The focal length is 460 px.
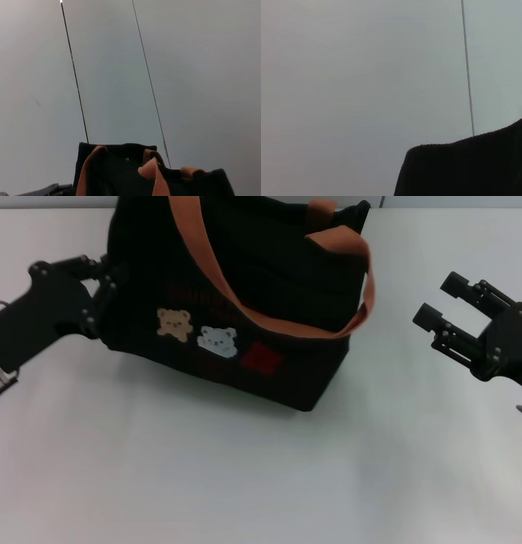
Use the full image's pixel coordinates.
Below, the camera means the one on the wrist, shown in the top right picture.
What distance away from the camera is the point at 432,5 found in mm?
547

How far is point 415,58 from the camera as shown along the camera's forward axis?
20.50 inches

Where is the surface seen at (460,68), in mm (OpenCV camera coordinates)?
(87, -37, 575)

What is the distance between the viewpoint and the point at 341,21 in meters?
0.452

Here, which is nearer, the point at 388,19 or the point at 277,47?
the point at 277,47

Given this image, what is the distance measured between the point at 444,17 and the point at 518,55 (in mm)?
168

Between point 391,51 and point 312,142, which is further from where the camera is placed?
point 391,51

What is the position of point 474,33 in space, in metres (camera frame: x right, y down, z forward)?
(0.109, -0.084, 0.600)

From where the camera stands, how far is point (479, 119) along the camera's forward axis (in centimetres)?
59.2

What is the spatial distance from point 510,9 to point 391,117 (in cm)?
29.0

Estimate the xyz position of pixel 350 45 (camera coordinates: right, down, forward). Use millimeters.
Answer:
(-40, -52, 459)

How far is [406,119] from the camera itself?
0.503m

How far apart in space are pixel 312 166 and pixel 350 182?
45 mm

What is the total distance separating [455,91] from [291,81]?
0.225 metres

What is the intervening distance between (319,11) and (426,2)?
152 millimetres

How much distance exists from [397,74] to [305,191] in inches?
6.23

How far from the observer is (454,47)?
569 millimetres

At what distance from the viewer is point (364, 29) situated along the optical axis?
1.547 feet

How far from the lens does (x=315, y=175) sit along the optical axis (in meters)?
0.423

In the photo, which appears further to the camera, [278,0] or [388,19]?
[388,19]

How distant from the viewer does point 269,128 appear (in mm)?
397
